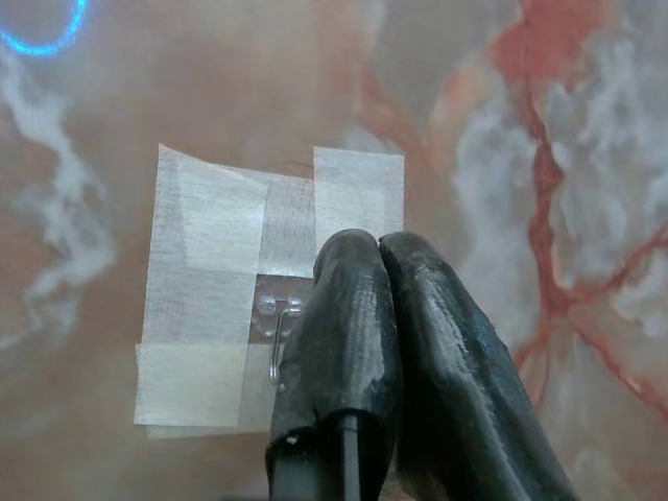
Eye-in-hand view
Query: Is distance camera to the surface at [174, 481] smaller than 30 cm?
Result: yes
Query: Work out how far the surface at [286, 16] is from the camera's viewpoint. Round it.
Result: 14 cm
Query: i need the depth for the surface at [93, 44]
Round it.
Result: 12 cm
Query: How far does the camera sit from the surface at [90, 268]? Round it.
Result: 13 cm
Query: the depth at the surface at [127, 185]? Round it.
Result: 13 cm
